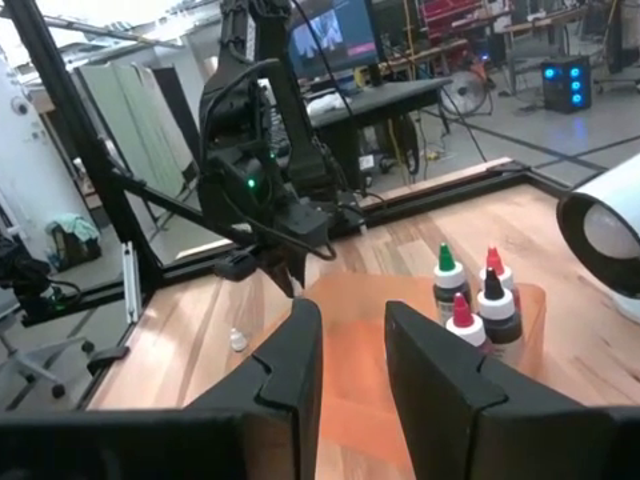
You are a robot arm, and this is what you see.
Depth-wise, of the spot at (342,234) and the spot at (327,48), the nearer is the spot at (342,234).
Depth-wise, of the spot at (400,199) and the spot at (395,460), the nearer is the spot at (395,460).
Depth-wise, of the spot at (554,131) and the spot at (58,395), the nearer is the spot at (58,395).
